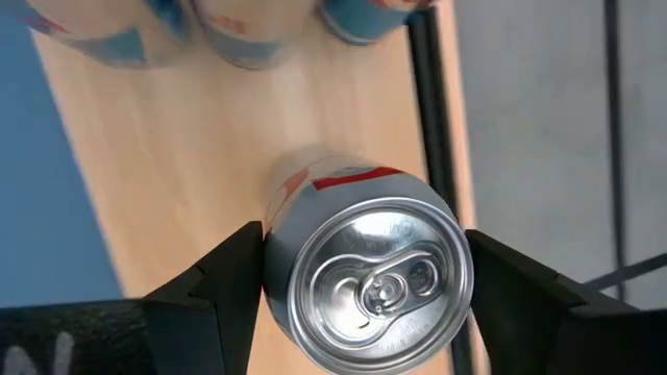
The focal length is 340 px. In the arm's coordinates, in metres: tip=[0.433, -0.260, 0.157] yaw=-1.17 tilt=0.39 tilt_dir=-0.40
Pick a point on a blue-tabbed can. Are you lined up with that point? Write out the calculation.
Blue-tabbed can: at (360, 20)
Where the gripper would land: (367, 246)
Error right in the picture ≈ 0.017 m (measured in the arm's xy plane; from this camera angle, the point appears left of the landing spot)
Error up in the picture ≈ 0.093 m
Picture right, in the arm's axes = (cos(yaw), sin(yaw)) = (cos(-1.17), sin(-1.17)) = (0.390, -0.921)
Picture up, in the arm's axes = (-sin(yaw), cos(yaw)) = (0.921, 0.390)
Move = error right × picture right + error up × picture up = 0.017 × (0.390, -0.921) + 0.093 × (0.921, 0.390) = (0.092, 0.021) m
New position = tip + move = (0.433, -0.260) + (0.092, 0.021) = (0.525, -0.239) m
Length of the move = √(0.092² + 0.021²) = 0.094 m
Lined up (within 0.02 m)? 0.094 ≥ 0.02, so no
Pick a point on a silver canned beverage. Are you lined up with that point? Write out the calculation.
Silver canned beverage: at (251, 26)
Where the gripper would land: (367, 246)
Error right in the picture ≈ -0.034 m
Error up in the picture ≈ 0.072 m
Picture right, in the arm's axes = (cos(yaw), sin(yaw)) = (cos(-1.17), sin(-1.17)) = (0.390, -0.921)
Picture up, in the arm's axes = (-sin(yaw), cos(yaw)) = (0.921, 0.390)
Move = error right × picture right + error up × picture up = -0.034 × (0.390, -0.921) + 0.072 × (0.921, 0.390) = (0.053, 0.059) m
New position = tip + move = (0.433, -0.260) + (0.053, 0.059) = (0.486, -0.201) m
Length of the move = √(0.053² + 0.059²) = 0.079 m
Lined up (within 0.02 m)? 0.079 ≥ 0.02, so no
